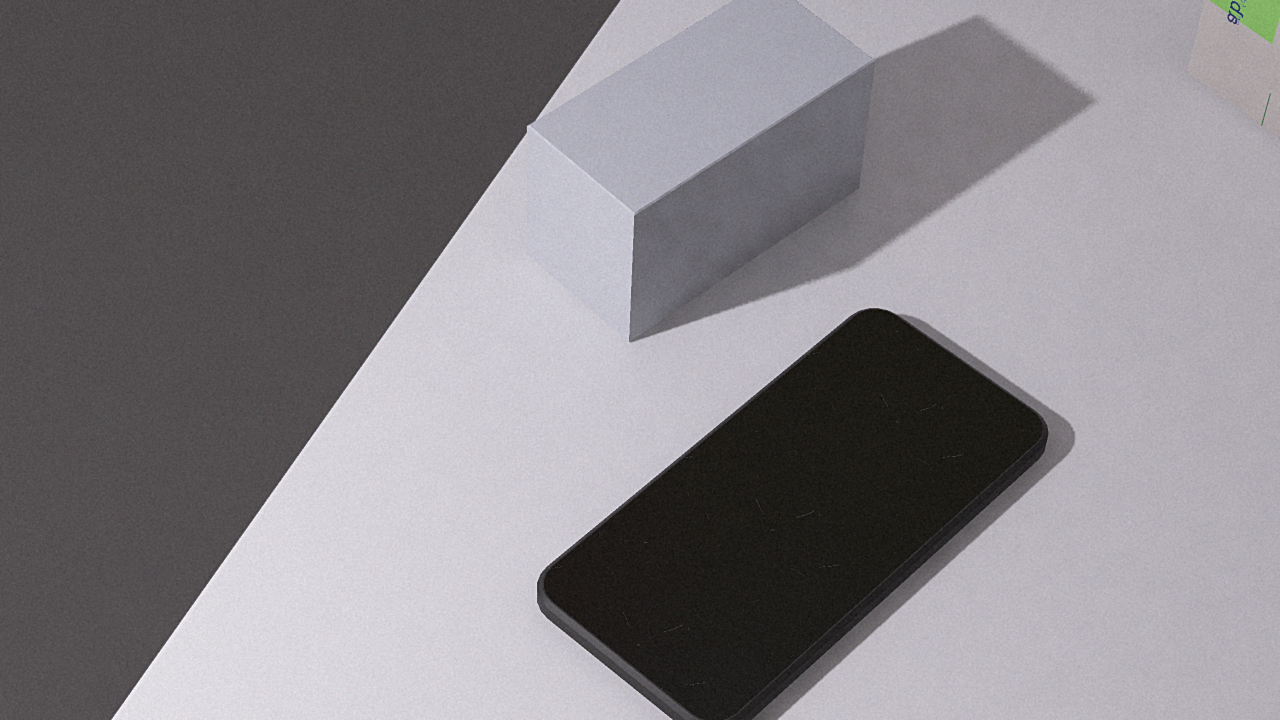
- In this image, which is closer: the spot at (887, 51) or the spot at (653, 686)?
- the spot at (653, 686)
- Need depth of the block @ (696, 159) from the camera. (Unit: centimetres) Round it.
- about 87 cm
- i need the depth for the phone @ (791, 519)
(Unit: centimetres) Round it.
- about 85 cm
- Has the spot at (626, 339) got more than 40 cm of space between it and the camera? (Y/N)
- Y
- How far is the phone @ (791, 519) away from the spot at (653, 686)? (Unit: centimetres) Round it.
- about 7 cm
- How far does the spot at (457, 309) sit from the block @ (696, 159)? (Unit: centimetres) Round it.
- about 9 cm
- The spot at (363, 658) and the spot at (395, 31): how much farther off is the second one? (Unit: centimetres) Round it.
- about 124 cm
